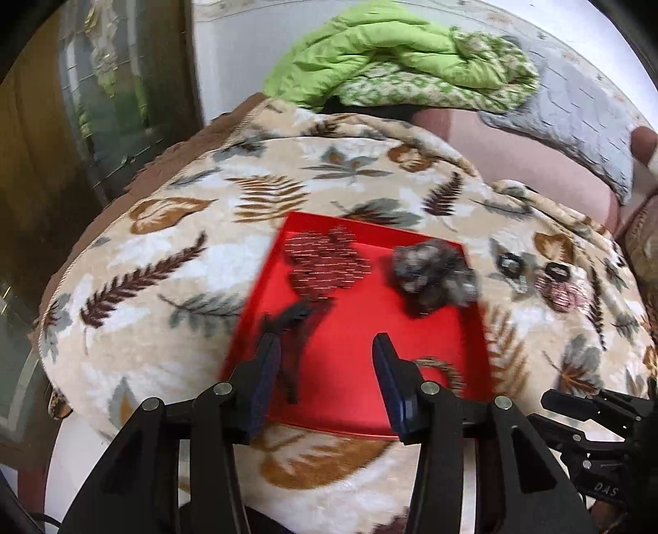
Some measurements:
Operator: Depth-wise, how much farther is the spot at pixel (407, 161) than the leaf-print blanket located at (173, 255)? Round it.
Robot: 22 centimetres.
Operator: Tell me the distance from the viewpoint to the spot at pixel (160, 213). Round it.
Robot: 34 centimetres.
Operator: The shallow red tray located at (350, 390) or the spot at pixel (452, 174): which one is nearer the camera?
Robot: The shallow red tray located at (350, 390).
